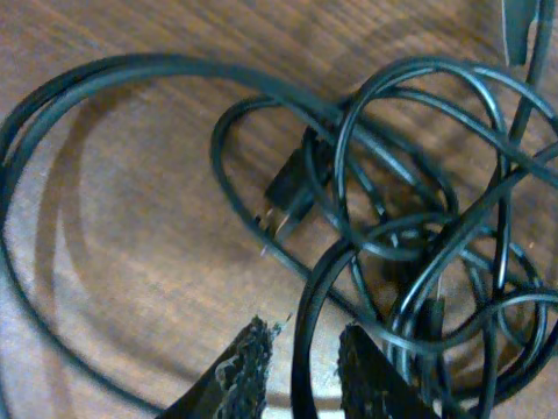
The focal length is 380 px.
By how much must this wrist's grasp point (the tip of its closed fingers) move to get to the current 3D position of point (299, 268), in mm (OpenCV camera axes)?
(-1, -16, 22)

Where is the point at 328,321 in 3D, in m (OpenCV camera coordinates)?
(0.016, 0.037, 0.122)

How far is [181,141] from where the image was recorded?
4.60 inches

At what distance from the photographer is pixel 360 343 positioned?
0.262 feet

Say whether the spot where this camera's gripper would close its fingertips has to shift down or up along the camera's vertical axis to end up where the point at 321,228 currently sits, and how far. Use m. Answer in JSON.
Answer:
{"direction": "up", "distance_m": 0.028}

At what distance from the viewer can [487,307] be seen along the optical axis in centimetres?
10.7

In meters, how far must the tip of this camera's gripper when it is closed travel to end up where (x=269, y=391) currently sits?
0.040

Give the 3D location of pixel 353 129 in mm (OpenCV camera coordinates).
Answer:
(22, -23, 107)

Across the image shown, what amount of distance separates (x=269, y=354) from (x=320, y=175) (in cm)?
5.1

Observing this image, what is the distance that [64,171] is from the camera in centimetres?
11.7

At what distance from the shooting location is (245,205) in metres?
0.119

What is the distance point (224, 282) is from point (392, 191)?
6.1 cm

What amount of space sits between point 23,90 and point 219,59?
0.184 ft

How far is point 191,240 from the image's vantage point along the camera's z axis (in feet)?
0.393

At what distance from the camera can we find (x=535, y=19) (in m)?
0.116

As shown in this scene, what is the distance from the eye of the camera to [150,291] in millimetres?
121

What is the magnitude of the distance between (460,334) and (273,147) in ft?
0.256

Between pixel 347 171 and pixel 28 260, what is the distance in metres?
0.099

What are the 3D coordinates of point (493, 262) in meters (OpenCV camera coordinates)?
(0.068, 0.017, 0.113)

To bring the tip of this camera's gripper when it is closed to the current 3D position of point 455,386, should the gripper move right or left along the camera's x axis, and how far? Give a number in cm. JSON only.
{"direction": "right", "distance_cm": 5.4}

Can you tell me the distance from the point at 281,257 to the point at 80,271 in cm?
6.1

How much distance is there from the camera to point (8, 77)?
0.372 ft
